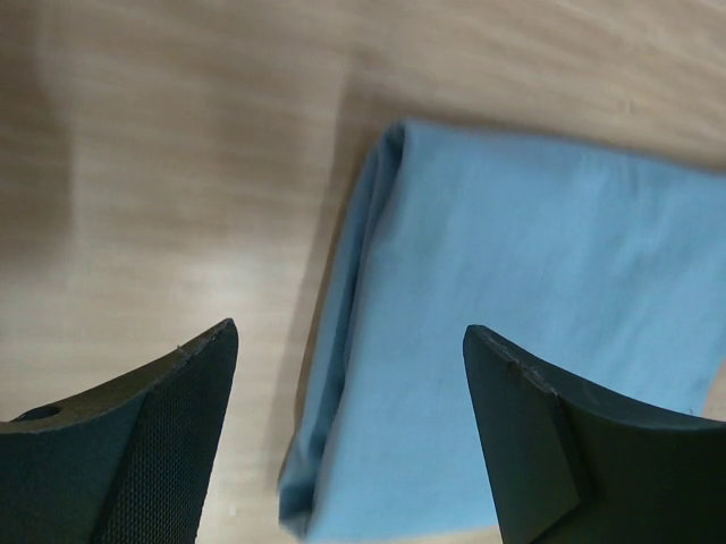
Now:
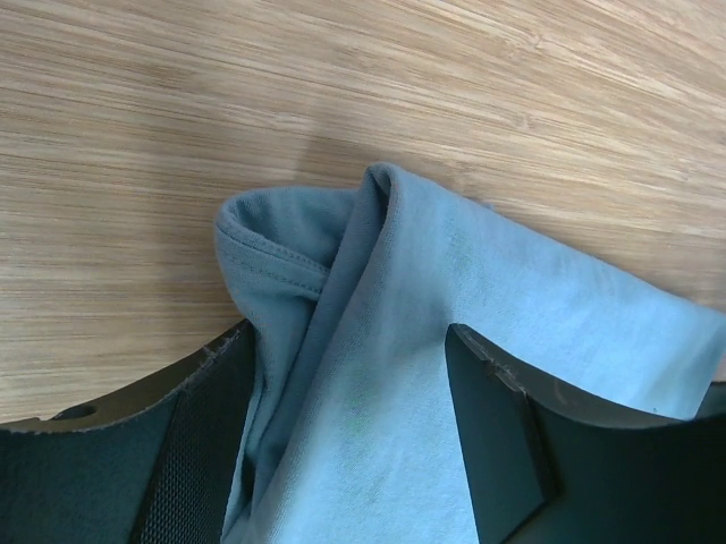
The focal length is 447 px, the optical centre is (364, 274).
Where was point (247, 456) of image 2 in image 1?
moved
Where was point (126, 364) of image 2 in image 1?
[307, 267]
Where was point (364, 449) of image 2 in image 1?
hidden
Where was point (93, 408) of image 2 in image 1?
on the gripper
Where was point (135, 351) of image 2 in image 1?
[314, 259]
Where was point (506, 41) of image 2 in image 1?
[620, 41]
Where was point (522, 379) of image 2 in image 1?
on the gripper
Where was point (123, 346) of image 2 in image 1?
[307, 253]
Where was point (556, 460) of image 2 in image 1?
on the gripper
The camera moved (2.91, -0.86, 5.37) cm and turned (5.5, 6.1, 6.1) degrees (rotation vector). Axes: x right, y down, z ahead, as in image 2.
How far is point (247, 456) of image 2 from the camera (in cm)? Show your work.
Match in image 1: it moved, so can't triangulate
Estimated depth ~ 13.8 cm
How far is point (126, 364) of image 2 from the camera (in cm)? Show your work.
Match in image 1: (307, 267)
Lens distortion: small
With the camera's turn undone = (307, 267) rotated by (-5.5, -6.1, -6.1) degrees = (259, 319)
Parallax in x = 259 - 126 = 133 px
Pixels from centre = 259 - 364 = -105 px
Depth = (focal length * move right - pixels from centre * move ahead) / parallax = (447 * 2.91 - (-105) * 5.37) / 133 = (1300.77 - (-563.85)) / 133 = 1864.62 / 133 = 14.0 cm
